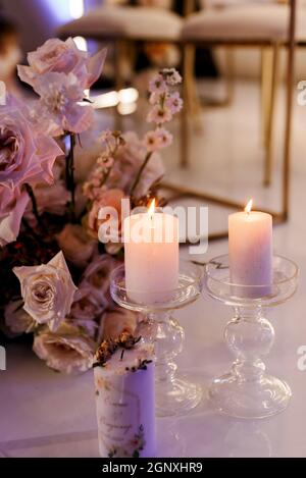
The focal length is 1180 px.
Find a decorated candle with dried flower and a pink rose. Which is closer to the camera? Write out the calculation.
Decorated candle with dried flower: pixel (125, 399), depth ≈ 128.6 cm
Pink rose: pixel (62, 62), depth ≈ 144.7 cm
Compare the depths: 128.6 < 144.7
Closer to the camera: decorated candle with dried flower
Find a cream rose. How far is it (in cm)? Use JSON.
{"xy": [47, 290], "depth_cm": 141.5}
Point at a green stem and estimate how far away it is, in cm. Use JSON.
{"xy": [71, 174], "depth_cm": 153.7}
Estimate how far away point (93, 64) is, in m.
1.479
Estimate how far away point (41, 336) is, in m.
1.511
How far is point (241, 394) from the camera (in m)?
1.448
